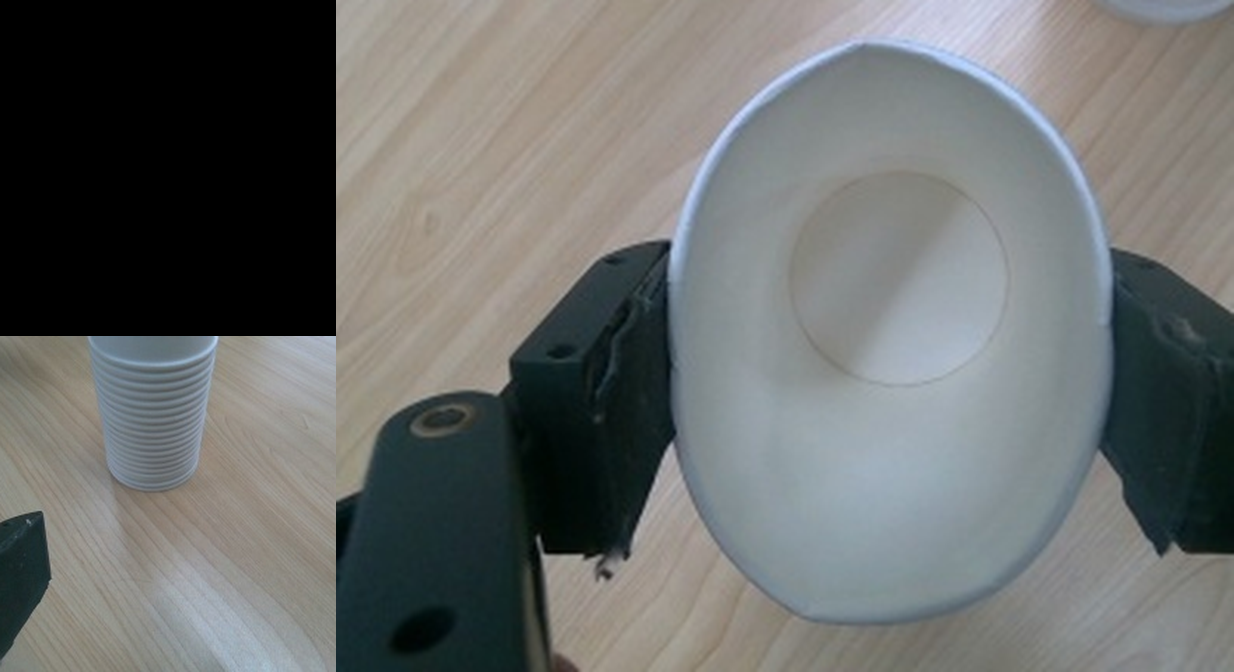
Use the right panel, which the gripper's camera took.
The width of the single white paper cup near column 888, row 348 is 6.1cm.
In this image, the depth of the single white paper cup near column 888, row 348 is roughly 12.8cm.
